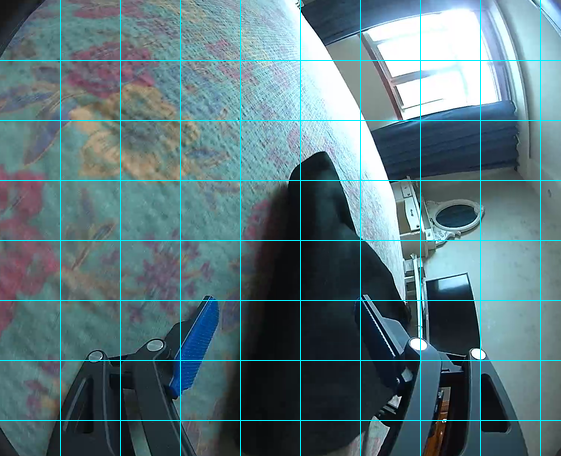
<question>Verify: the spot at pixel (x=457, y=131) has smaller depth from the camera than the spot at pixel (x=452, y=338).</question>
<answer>no</answer>
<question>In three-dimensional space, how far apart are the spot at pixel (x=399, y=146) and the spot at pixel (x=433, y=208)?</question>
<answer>93 centimetres</answer>
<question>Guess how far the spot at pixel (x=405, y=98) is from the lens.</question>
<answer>219 centimetres</answer>
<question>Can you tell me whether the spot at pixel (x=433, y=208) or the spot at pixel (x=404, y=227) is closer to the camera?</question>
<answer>the spot at pixel (x=404, y=227)</answer>
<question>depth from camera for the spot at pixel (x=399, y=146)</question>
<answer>243 centimetres</answer>
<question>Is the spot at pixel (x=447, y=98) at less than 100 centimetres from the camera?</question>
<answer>no</answer>
